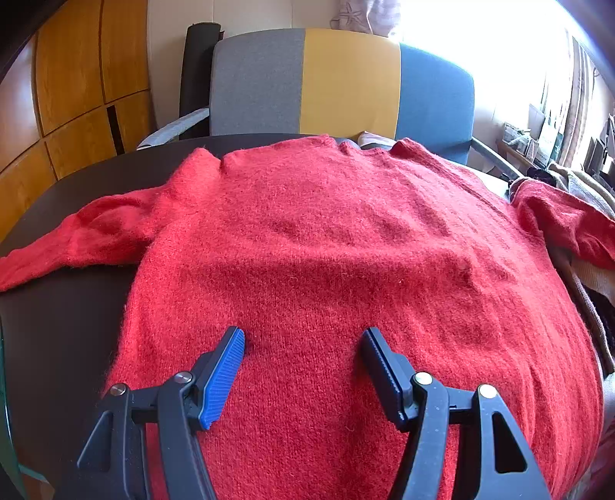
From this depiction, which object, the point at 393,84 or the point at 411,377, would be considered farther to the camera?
the point at 393,84

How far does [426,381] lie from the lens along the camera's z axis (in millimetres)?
72

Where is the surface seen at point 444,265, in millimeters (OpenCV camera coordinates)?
(108, 2, 157)

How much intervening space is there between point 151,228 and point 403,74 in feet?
3.305

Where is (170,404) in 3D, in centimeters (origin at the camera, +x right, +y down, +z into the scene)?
(-4.6, 4.9, 6.1)

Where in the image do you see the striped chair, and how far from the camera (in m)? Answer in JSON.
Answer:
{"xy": [338, 81], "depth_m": 0.690}

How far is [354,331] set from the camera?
127mm

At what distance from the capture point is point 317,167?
0.243m

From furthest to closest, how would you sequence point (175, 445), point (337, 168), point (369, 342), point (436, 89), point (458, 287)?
point (436, 89) → point (337, 168) → point (458, 287) → point (369, 342) → point (175, 445)

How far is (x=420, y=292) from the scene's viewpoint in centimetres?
14.7

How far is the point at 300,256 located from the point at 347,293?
0.039 metres

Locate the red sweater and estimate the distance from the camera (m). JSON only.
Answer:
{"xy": [331, 246], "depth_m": 0.160}

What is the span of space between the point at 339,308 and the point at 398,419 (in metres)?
0.079

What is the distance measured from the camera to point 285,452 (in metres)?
0.089

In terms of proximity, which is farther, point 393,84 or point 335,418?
point 393,84

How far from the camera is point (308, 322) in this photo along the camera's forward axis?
0.131 metres

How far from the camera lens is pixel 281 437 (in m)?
0.094

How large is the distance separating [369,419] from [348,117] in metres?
0.961

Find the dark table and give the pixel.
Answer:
(69,308)

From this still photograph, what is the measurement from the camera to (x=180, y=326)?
0.400 ft
